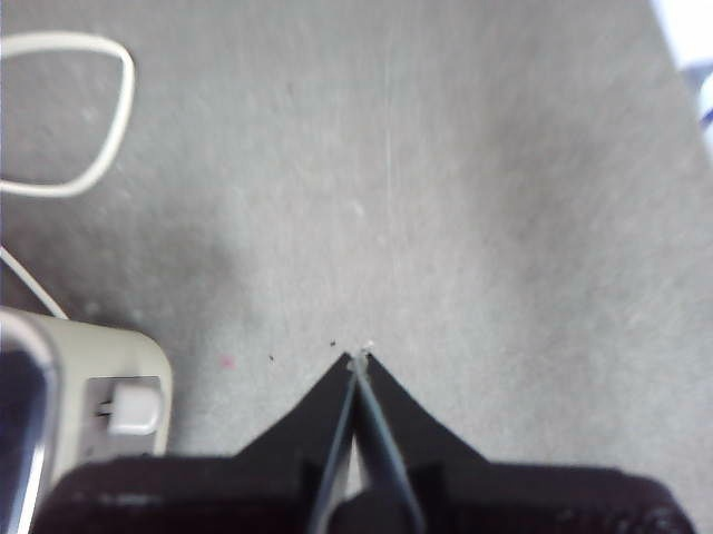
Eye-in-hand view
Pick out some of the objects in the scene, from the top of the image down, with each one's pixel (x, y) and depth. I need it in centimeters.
1. white cable: [15, 45], 46.5 cm
2. beige electronic device: [72, 394], 25.5 cm

